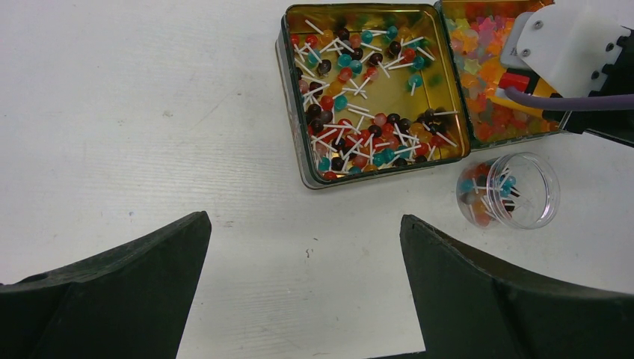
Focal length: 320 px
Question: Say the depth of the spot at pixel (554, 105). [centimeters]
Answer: approx. 22.9 cm

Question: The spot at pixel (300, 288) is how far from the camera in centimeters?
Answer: approx. 31.6 cm

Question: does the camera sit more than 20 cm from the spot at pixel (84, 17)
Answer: yes

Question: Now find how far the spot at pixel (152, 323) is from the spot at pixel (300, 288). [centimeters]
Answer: approx. 22.8 cm

